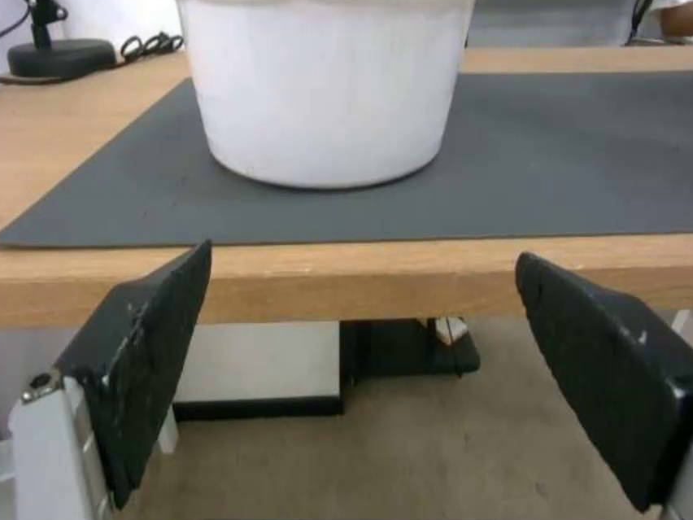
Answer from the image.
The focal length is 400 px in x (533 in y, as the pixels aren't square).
> Give the depth of the spot at (659, 225) relative to the camera. (Unit: metres)
0.236
> Is the spot at (546, 6) nearer than 4 m to the camera or not? True or false?
True.
> Could you tell me how far apart the spot at (546, 6) and the spot at (501, 444) really are? (Unit: metres)
2.673
> Camera-wise, the spot at (2, 513) or the spot at (501, 444), which is closer?
spot at (2, 513)
> Okay, the spot at (276, 128) versus the spot at (208, 341): which one's closer to the camera?
spot at (276, 128)
> Depth reading at the spot at (348, 185)? (Unit: metres)
0.254
> dist the spot at (2, 513) to the spot at (348, 185)? (Unit: metres)
0.209
> How far is it from the spot at (208, 341) over to the spot at (659, 225)? (Unit: metres)
0.962
